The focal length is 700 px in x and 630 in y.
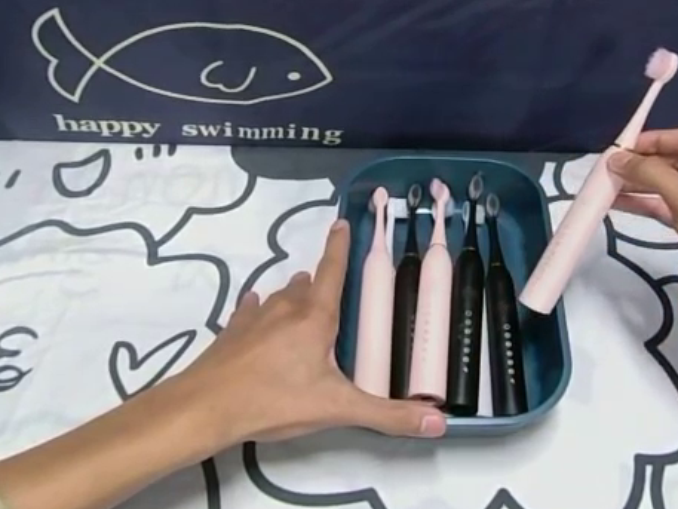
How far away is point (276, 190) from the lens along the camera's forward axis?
2.101ft

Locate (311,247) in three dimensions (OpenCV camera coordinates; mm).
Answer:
(-22, -8, 601)

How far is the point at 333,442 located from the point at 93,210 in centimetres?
30.7

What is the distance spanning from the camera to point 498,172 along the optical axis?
57.1 centimetres

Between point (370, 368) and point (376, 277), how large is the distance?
0.253 feet

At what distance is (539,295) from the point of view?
470 mm

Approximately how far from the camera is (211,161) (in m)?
0.67

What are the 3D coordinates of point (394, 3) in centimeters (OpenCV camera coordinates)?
(4.0, -20.8, 49.9)

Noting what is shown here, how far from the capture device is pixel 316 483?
1.595 feet

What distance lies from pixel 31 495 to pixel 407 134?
1.364 ft

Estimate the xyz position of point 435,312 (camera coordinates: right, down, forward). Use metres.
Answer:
(0.069, 0.045, 0.498)

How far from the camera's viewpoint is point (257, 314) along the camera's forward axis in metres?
0.47

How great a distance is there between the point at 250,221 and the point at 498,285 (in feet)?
0.73

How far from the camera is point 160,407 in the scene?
0.42m

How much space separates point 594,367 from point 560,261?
0.11 metres

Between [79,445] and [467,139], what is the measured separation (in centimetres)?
41.6

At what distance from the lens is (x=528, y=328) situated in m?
0.52

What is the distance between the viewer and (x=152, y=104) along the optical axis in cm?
63.6
